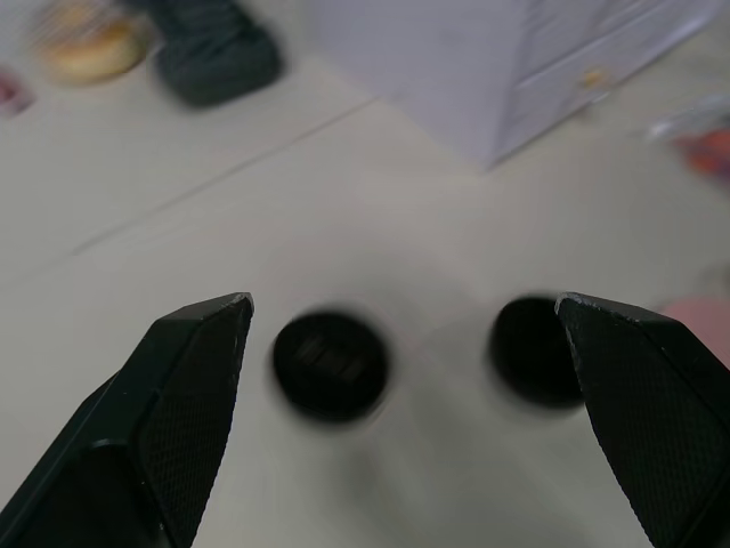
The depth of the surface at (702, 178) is 28.1 cm.
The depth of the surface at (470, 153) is 29.4 cm.
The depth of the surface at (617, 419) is 7.9 cm.
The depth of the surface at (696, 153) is 29.4 cm.
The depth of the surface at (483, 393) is 19.8 cm.
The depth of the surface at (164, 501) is 6.1 cm.
